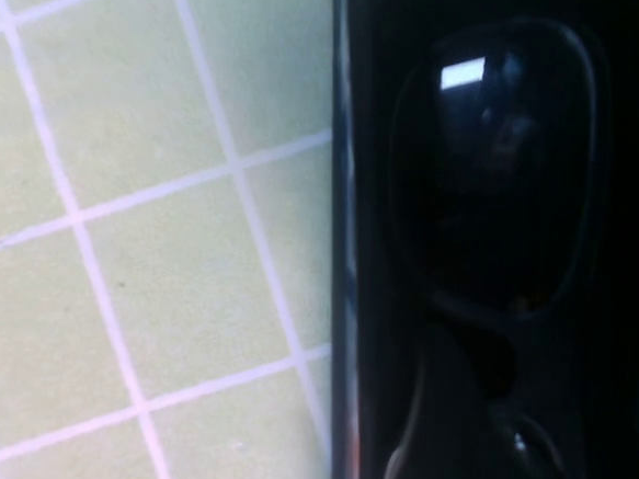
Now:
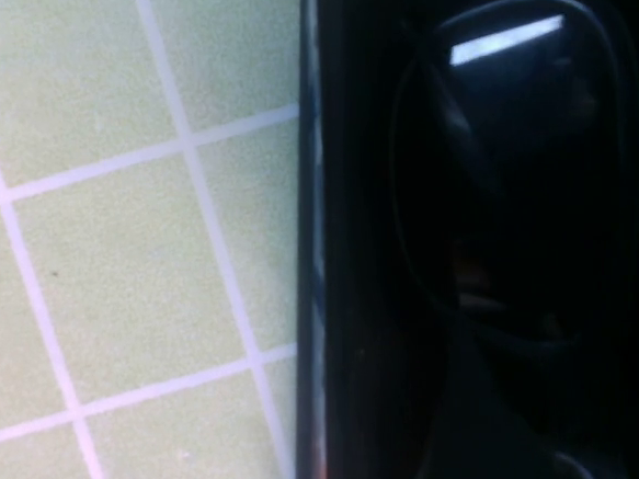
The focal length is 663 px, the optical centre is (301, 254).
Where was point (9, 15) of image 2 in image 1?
[80, 61]
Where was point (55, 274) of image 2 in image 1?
[122, 285]
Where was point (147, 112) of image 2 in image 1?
[200, 141]
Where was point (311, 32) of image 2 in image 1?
[343, 67]
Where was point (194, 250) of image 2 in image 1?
[243, 261]
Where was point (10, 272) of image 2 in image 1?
[82, 284]
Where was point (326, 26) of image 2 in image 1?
[355, 62]
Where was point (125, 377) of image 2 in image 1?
[184, 375]
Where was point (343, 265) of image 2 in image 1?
[376, 270]
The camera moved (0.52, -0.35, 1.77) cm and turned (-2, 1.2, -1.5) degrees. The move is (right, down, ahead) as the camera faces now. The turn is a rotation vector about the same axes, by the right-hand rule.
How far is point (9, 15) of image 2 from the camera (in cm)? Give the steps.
Match in image 1: (80, 61)
Lens distortion: small
With the camera's turn undone = (80, 61) rotated by (2, -1.2, 1.5) degrees = (67, 28)
Disparity in x = 67 - 9 = 58 px
Pixels from centre = 67 - 301 = -234 px
Depth = (focal length * move right - pixels from centre * move ahead) / disparity = (663 * 0.52 - (-234) * 1.77) / 58 = (344.76 - (-414.18)) / 58 = 758.94 / 58 = 13.1 cm
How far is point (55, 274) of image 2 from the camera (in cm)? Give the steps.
Match in image 1: (122, 285)
Lens distortion: small
With the camera's turn undone = (122, 285) rotated by (2, -1.2, 1.5) degrees = (107, 257)
Disparity in x = 107 - 55 = 52 px
Pixels from centre = 107 - 301 = -194 px
Depth = (focal length * move right - pixels from centre * move ahead) / disparity = (663 * 0.52 - (-194) * 1.77) / 52 = (344.76 - (-343.38)) / 52 = 688.14 / 52 = 13.2 cm
